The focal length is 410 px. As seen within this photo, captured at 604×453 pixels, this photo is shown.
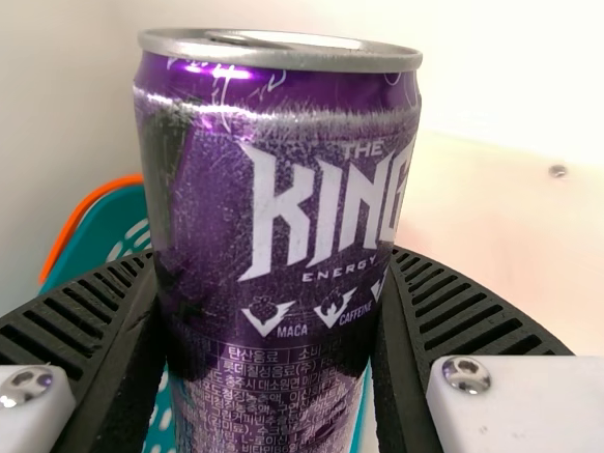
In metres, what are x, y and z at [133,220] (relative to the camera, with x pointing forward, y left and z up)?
(0.387, 0.163, 0.006)

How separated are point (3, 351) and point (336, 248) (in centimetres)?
6.6

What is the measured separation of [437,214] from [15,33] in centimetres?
43.9

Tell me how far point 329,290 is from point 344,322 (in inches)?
0.44

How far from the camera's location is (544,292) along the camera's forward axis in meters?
0.376

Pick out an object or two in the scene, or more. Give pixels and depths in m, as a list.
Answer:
- purple can (278, 187): 0.067 m

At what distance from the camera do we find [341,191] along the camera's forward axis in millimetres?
70

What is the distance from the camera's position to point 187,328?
0.088m

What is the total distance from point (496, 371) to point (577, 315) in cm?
37.6

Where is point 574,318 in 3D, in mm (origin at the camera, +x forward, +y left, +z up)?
(366, -248, -84)

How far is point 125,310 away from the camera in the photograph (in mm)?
92

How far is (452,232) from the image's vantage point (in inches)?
15.79

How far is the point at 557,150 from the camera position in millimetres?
427

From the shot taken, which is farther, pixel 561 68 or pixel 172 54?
pixel 561 68

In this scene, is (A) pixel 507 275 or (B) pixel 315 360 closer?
(B) pixel 315 360

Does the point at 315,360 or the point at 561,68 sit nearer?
the point at 315,360

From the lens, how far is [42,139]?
42.7cm

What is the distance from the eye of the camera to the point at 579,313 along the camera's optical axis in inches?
14.50
